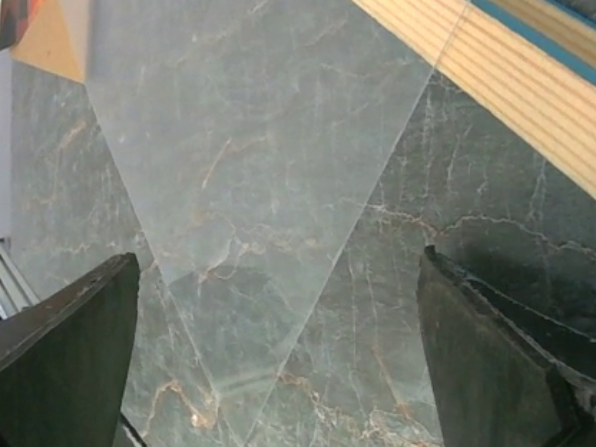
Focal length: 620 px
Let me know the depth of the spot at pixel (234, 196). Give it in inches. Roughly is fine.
10
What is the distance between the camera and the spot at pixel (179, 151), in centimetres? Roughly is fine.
28
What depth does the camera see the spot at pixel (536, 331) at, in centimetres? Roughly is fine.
10
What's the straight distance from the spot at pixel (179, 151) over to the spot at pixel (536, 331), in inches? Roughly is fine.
8
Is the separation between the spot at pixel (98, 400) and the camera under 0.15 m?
yes
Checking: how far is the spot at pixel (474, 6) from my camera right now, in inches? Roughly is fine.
5
